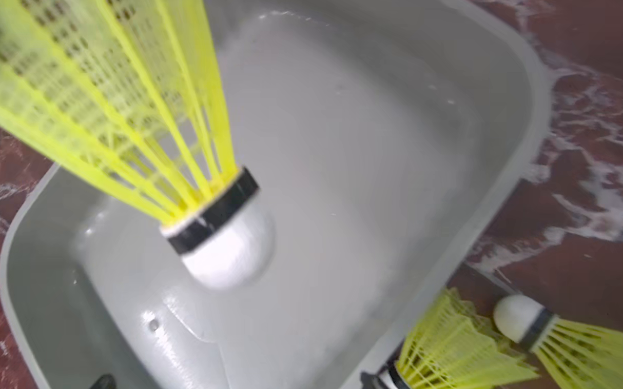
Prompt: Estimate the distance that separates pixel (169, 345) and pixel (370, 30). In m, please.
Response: 0.284

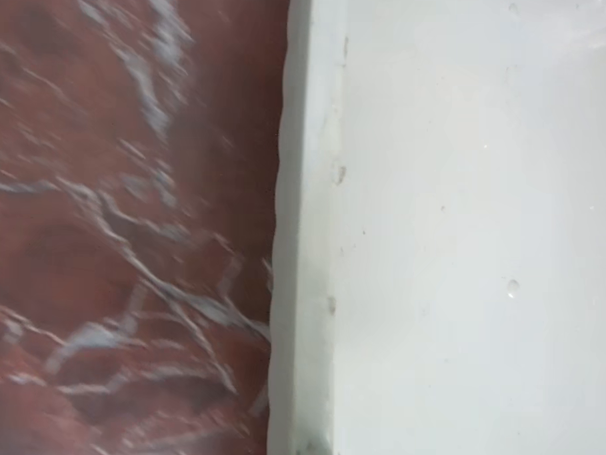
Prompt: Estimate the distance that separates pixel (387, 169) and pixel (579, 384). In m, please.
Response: 0.129

